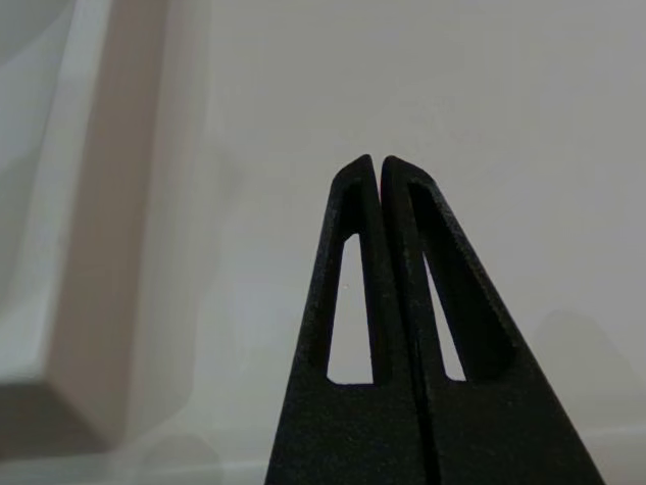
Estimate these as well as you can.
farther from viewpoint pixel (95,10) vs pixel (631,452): Pixel (95,10)
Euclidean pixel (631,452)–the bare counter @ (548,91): 16.2 centimeters
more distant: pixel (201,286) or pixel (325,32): Pixel (325,32)
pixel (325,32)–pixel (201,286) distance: 14.9 centimeters
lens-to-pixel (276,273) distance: 26.3 centimeters
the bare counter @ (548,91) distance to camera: 29.9 centimeters
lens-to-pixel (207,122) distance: 30.5 centimeters
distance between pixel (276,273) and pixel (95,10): 12.9 centimeters
